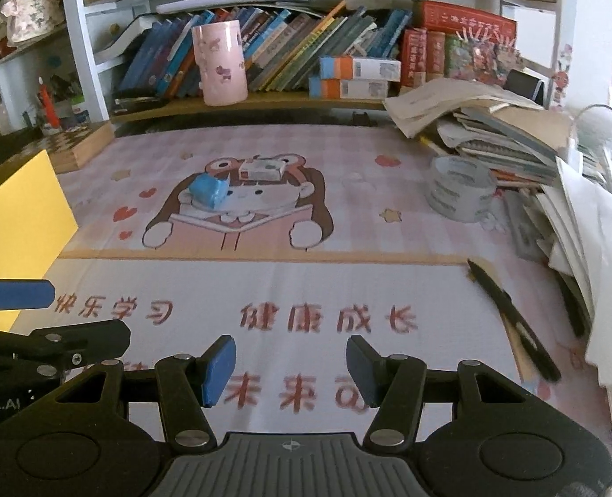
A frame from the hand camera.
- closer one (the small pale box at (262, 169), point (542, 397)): Point (542, 397)
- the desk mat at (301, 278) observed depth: 278 mm
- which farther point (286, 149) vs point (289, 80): Point (289, 80)
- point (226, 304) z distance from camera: 258 mm
